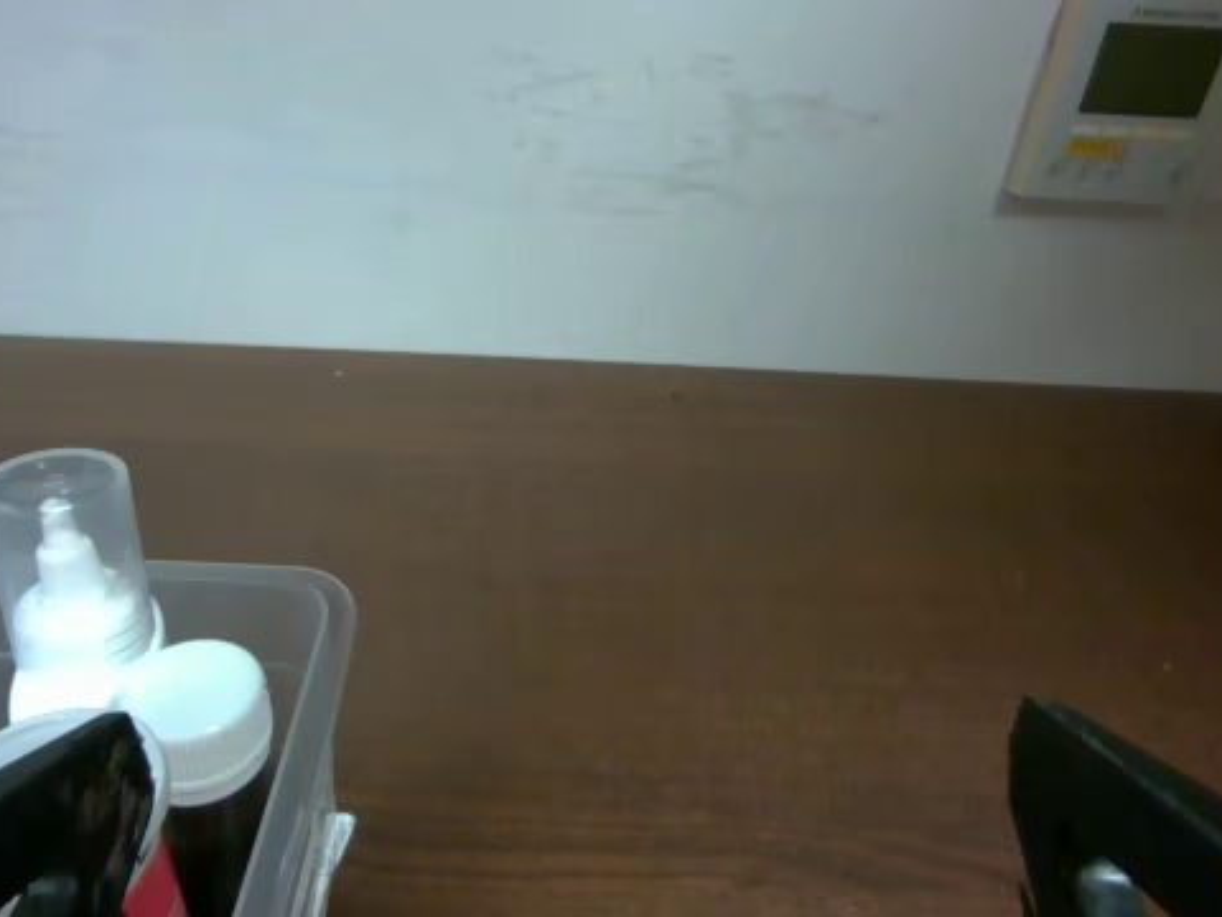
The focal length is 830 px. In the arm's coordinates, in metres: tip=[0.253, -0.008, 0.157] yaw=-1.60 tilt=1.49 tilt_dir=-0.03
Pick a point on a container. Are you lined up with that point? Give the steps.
Container: at (311, 689)
Spot straight below the gripper: below the picture
Error right in the picture ≈ -0.051 m
Error up in the picture ≈ 0.076 m
Picture right, in the arm's axes = (cos(yaw), sin(yaw)) = (cos(-1.60), sin(-1.60)) = (-0.029, -1.000)
Picture up, in the arm's axes = (-sin(yaw), cos(yaw)) = (1.000, -0.029)
Move = error right × picture right + error up × picture up = -0.051 × (-0.029, -1.000) + 0.076 × (1.000, -0.029) = (0.077, 0.049) m
New position = tip + move = (0.253, -0.008) + (0.077, 0.049) = (0.330, 0.041) m
Distance to move = √(0.077² + 0.049²) = 0.091 m
Lined up (within 0.02 m)? 0.091 ≥ 0.02, so no
